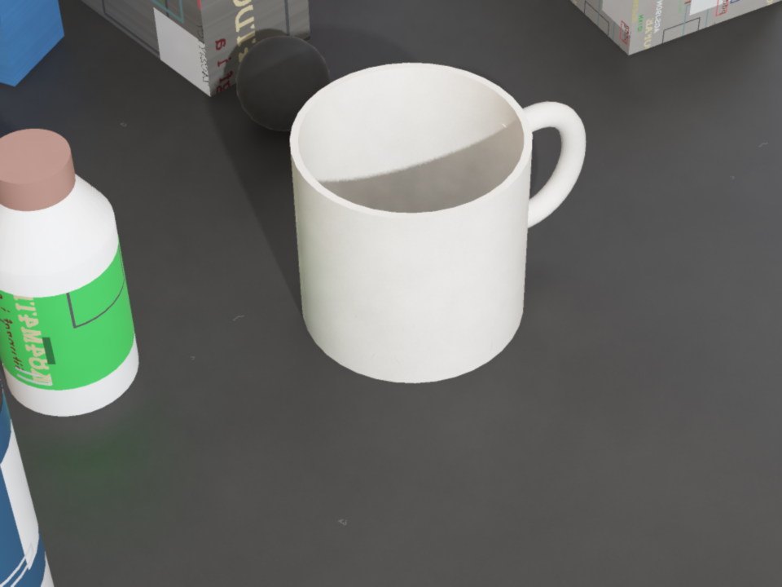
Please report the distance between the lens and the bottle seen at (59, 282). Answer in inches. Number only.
24.6
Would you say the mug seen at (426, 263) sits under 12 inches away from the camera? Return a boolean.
False
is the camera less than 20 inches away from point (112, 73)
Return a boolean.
False
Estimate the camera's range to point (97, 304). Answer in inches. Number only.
25.3
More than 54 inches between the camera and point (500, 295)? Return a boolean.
False
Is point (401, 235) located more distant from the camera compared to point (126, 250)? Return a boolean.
False
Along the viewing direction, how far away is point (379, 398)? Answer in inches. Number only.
26.7
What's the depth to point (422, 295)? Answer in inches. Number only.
25.5
